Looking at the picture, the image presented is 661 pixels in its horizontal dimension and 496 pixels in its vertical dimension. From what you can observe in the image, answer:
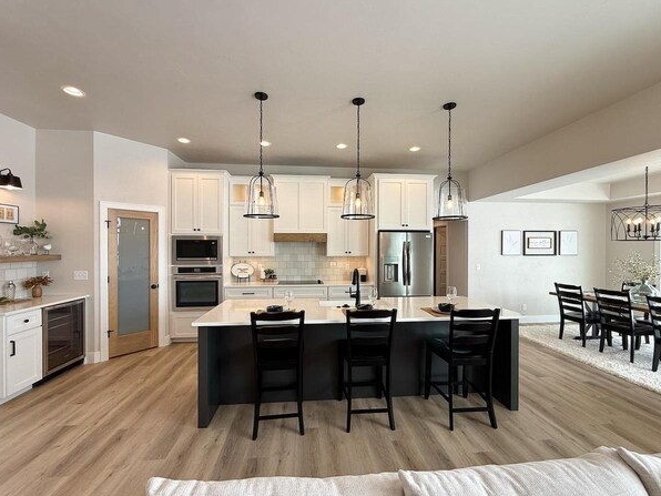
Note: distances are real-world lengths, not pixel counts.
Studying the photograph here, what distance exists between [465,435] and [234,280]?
4.25 m

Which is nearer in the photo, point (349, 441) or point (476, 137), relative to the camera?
point (349, 441)

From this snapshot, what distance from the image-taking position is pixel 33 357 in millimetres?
3415

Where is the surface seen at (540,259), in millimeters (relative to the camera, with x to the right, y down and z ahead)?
(4341, 227, 6550)

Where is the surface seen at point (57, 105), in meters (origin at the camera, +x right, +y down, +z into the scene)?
(-2.97, -1.54, 3.50)

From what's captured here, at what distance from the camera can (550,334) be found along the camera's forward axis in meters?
5.58

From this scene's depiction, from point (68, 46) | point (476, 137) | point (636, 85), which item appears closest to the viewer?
point (68, 46)

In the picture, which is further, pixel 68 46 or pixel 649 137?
pixel 649 137

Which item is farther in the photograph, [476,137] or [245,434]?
[476,137]

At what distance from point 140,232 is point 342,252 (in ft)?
10.4

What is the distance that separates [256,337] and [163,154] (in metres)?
3.79

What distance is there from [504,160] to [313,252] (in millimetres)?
3559

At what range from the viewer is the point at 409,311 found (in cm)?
318

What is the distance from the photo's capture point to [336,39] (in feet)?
7.67

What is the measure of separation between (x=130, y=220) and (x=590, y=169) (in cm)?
600

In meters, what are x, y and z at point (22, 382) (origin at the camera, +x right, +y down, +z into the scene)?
(-3.14, 1.37, 3.27)

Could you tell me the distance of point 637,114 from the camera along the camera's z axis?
310cm

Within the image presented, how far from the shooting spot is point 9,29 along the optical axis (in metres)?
2.26

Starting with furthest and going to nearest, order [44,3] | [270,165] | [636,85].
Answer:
[270,165] → [636,85] → [44,3]

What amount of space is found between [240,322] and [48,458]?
1636mm

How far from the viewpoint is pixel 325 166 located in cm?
585

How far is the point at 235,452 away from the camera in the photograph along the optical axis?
242cm

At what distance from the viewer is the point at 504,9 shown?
2.03 meters
